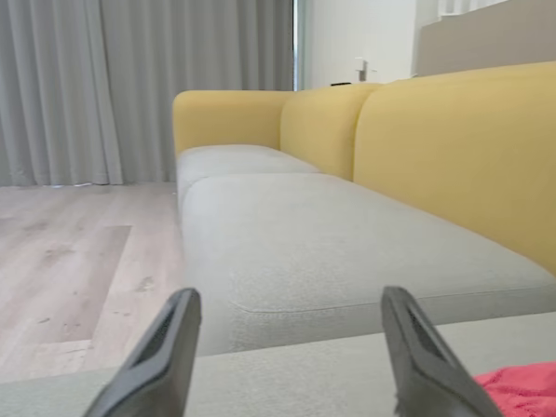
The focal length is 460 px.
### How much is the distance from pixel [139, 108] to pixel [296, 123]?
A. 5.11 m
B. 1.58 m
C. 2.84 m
B.

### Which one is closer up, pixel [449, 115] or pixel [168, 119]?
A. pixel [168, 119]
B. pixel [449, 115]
B.

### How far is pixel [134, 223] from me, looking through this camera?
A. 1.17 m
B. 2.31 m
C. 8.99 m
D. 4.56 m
B.

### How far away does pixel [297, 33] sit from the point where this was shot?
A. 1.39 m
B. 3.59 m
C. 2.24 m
B.

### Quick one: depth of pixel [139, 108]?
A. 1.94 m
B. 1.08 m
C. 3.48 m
C.

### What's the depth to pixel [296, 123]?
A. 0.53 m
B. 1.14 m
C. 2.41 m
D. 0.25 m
C.

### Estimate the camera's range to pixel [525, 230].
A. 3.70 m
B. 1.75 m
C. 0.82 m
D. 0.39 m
C.

